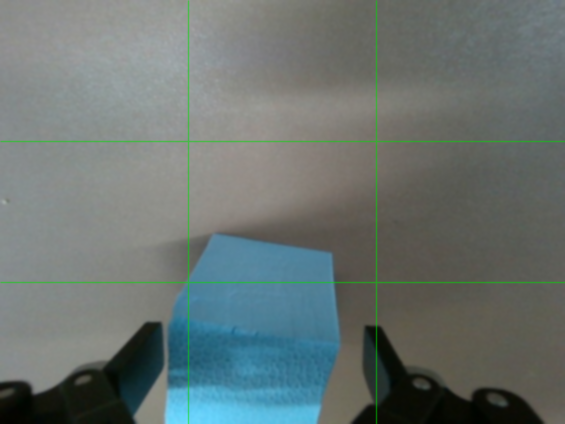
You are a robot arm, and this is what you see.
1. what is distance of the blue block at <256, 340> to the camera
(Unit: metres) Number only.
0.108
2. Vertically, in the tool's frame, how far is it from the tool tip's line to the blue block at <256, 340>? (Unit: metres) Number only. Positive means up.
0.028
